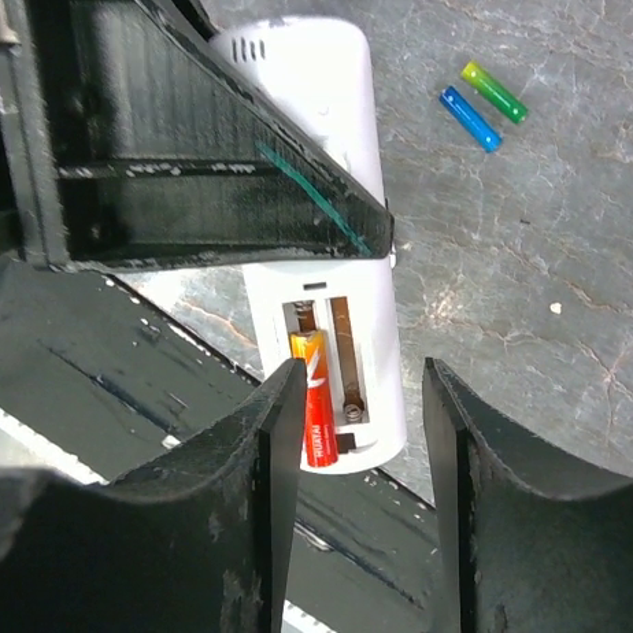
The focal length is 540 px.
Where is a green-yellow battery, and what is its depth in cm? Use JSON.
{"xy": [474, 74], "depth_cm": 29.3}
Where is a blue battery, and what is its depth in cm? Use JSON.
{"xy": [456, 104], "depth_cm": 29.6}
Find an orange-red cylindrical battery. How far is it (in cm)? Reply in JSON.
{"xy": [307, 344], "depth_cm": 15.9}
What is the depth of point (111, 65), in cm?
12.2
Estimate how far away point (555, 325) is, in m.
0.327
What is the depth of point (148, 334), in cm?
33.4
